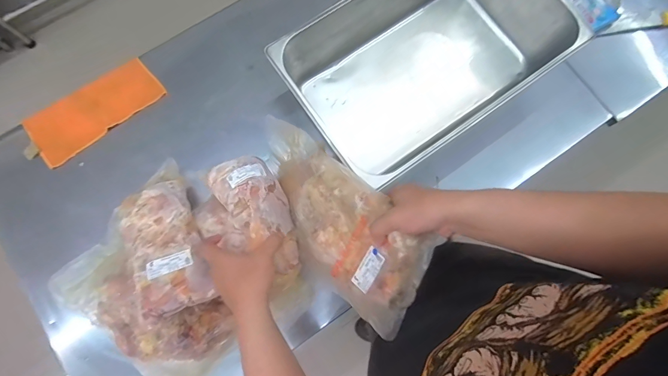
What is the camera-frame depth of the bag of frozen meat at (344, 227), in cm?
56.5
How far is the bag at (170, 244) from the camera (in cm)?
63.0
